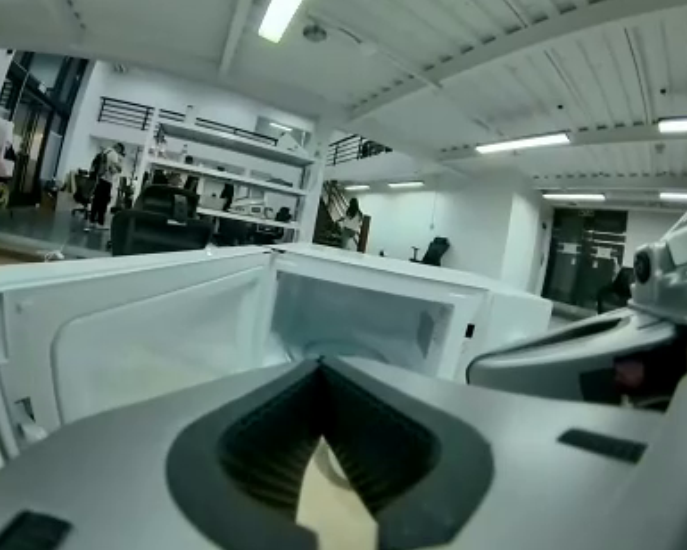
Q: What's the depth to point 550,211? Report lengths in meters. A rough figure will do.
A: 5.08 m
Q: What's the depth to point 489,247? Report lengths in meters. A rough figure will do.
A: 5.00 m
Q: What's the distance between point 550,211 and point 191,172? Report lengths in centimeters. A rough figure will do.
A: 673 cm
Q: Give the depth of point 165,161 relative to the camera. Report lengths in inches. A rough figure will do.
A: 87 in
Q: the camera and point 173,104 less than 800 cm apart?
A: Yes
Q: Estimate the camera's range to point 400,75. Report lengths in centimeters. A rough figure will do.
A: 253 cm
